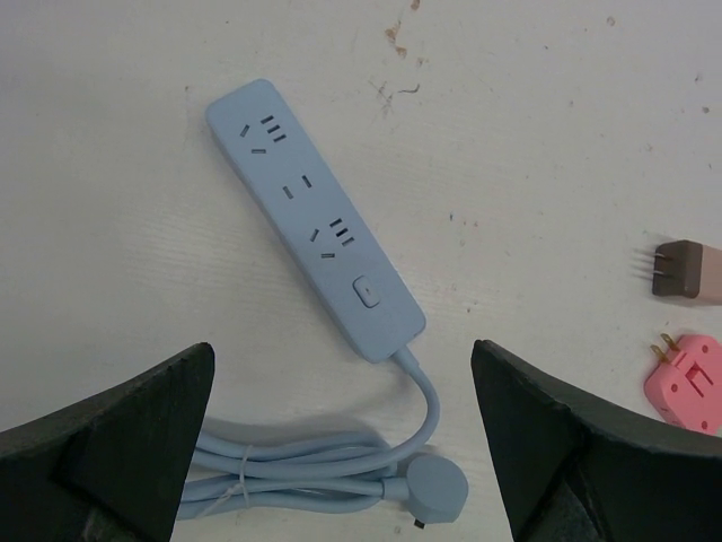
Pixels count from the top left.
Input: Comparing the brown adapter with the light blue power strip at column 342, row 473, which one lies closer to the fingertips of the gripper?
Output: the light blue power strip
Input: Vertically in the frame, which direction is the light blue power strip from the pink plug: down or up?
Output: down
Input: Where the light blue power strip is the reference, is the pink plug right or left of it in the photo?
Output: right
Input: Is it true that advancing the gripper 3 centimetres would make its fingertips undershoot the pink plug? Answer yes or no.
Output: yes
